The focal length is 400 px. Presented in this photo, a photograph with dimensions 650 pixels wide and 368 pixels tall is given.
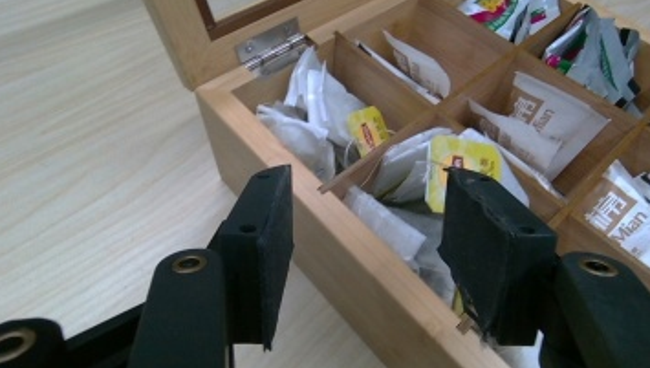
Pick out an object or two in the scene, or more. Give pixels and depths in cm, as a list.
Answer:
- yellow-tagged tea bag (460,156): 14.7 cm

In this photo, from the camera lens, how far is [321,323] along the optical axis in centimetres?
20.4

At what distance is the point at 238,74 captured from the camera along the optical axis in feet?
0.635

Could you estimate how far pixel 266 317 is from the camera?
7.7 centimetres

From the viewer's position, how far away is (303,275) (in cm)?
21.8

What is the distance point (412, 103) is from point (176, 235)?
0.149 m

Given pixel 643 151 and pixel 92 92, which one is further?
pixel 92 92

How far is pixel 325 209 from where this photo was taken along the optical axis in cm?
15.5

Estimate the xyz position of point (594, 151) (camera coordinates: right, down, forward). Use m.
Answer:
(0.143, -0.018, 0.206)

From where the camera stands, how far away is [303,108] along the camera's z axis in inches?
7.37

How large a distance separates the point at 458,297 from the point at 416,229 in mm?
32

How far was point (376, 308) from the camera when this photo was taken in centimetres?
15.7

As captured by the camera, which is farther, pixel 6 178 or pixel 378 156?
pixel 6 178

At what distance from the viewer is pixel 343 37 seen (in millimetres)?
211

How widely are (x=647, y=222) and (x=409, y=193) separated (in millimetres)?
111

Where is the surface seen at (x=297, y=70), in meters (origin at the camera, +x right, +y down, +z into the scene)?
(-0.013, -0.056, 0.196)

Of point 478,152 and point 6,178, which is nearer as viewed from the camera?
point 478,152

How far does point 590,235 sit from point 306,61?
0.488ft
